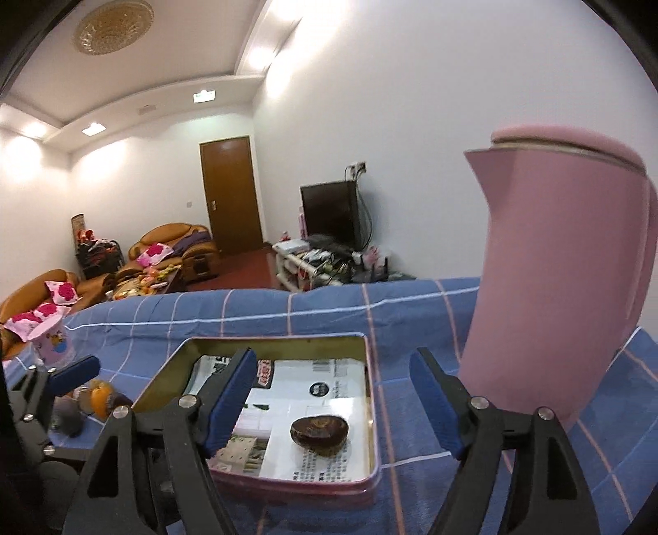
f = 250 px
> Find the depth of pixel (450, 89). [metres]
0.765 m
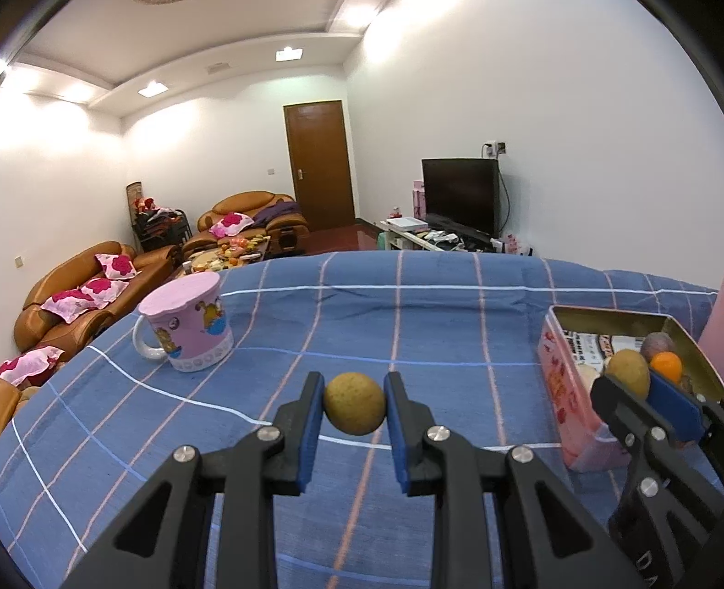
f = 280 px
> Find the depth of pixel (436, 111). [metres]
1.815 m
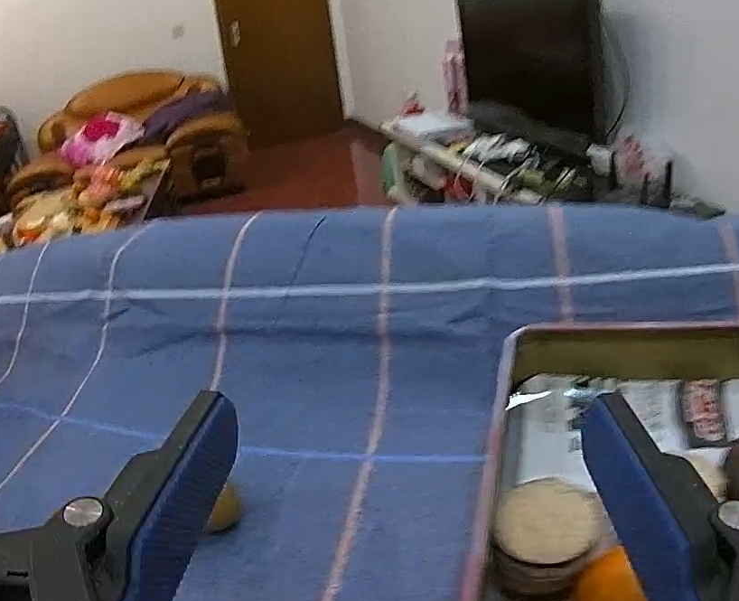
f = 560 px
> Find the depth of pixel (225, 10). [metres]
3.698 m
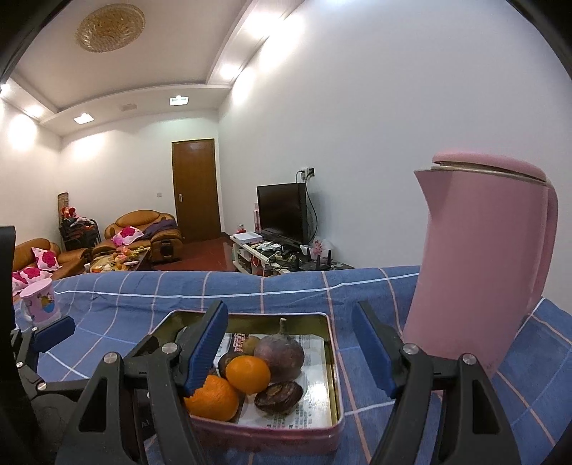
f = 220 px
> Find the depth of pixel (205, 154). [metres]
3.960 m
